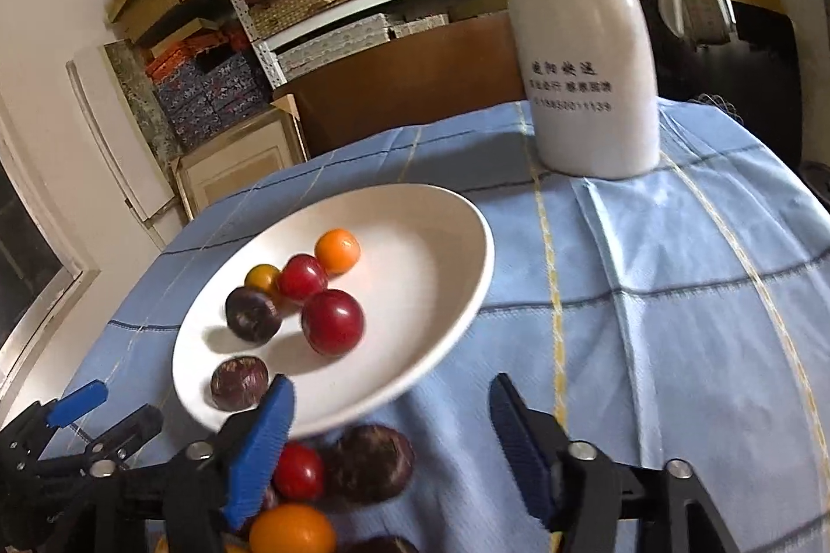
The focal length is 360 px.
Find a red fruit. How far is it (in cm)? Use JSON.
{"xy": [333, 318], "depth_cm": 21.3}
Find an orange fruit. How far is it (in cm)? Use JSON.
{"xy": [291, 539], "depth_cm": 12.4}
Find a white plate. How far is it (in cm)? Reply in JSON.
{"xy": [421, 276], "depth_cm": 26.3}
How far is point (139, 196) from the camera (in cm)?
118.8
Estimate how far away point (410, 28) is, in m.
0.92
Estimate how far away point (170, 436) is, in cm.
23.4
